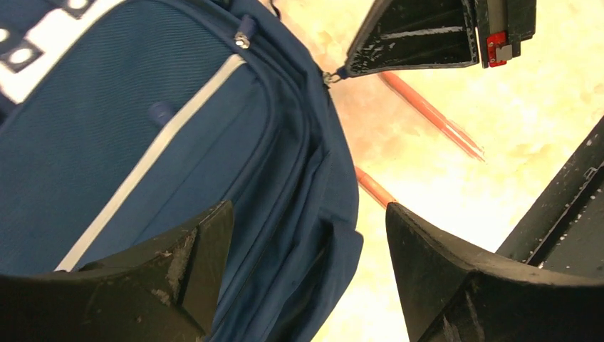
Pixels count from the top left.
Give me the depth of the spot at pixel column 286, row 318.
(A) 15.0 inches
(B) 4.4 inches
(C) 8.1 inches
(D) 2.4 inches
C
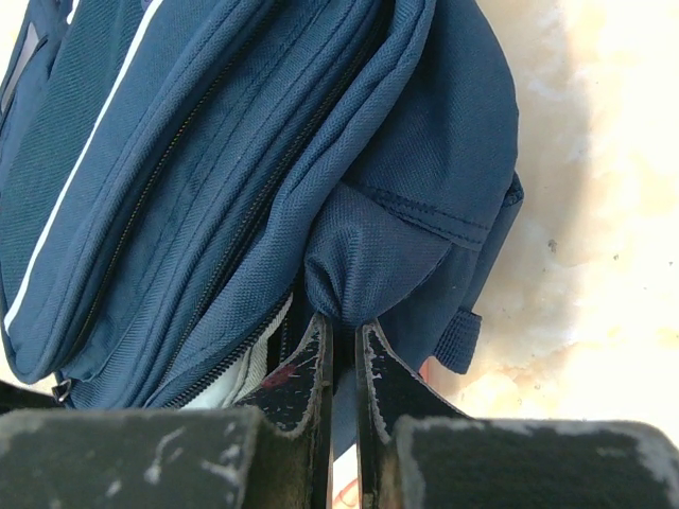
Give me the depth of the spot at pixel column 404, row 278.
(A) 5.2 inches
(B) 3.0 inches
A
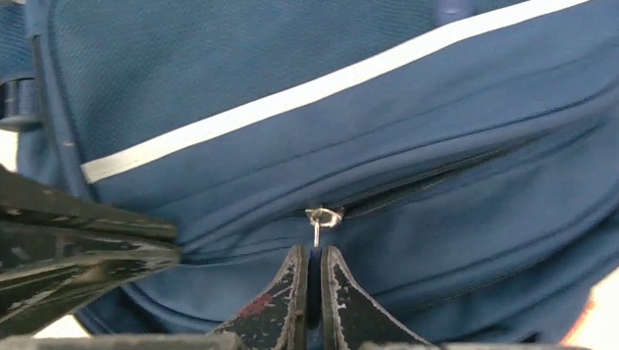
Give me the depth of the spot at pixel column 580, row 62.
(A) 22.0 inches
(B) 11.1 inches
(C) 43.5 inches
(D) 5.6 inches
D
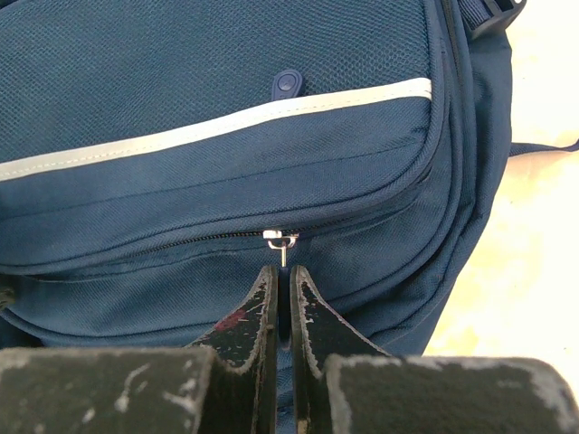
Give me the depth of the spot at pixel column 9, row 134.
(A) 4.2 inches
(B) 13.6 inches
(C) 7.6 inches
C
